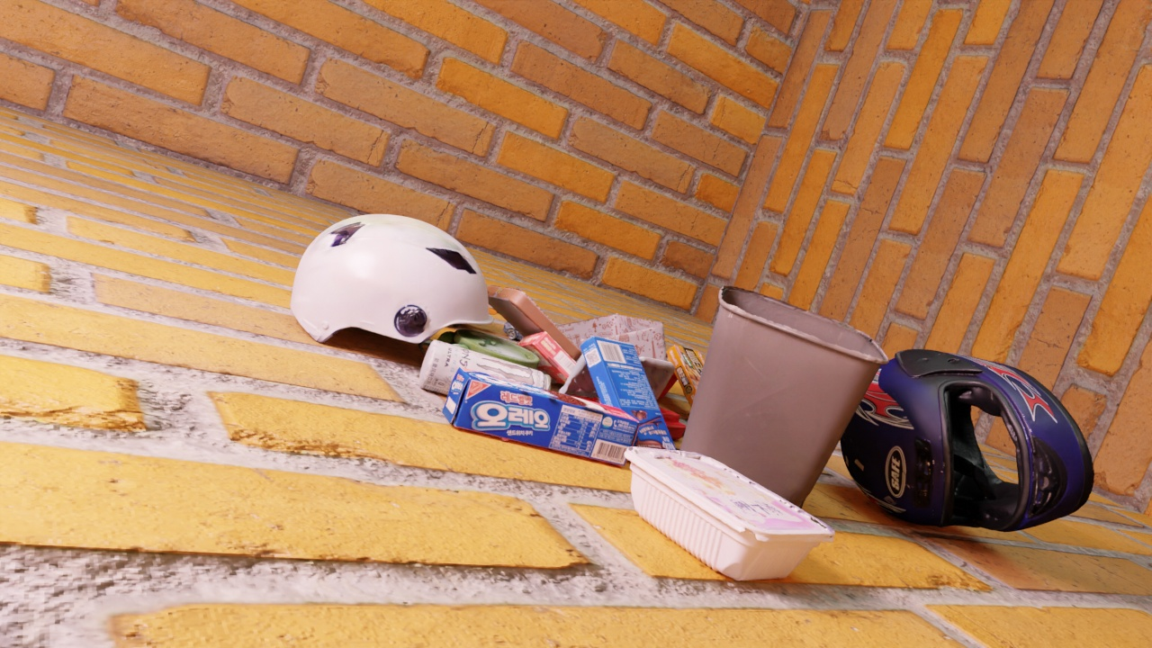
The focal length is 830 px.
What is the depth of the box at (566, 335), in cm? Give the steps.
Opposite edges: (490, 305), (664, 345)
Actual size ≈ 26.5 cm
Size in the image = sqrt((664 - 490)^2 + (345 - 305)^2) = 179 px
Distance = focal length * actual size / size in the image = 830 * 26.5 / 179 = 122.9 cm
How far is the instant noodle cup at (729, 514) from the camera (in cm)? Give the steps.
Opposite edges: (626, 452), (806, 556)
Actual size ≈ 19.2 cm
Size in the image = sqrt((806 - 626)^2 + (556 - 452)^2) = 208 px
Distance = focal length * actual size / size in the image = 830 * 19.2 / 208 = 76.6 cm
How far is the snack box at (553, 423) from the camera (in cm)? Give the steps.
Opposite edges: (446, 396), (633, 443)
Actual size ≈ 20.9 cm
Size in the image = sqrt((633 - 446)^2 + (443 - 396)^2) = 193 px
Distance = focal length * actual size / size in the image = 830 * 20.9 / 193 = 89.9 cm
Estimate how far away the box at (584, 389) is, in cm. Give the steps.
Opposite edges: (565, 380), (684, 429)
Actual size ≈ 17.2 cm
Size in the image = sqrt((684 - 565)^2 + (429 - 380)^2) = 129 px
Distance = focal length * actual size / size in the image = 830 * 17.2 / 129 = 110.7 cm
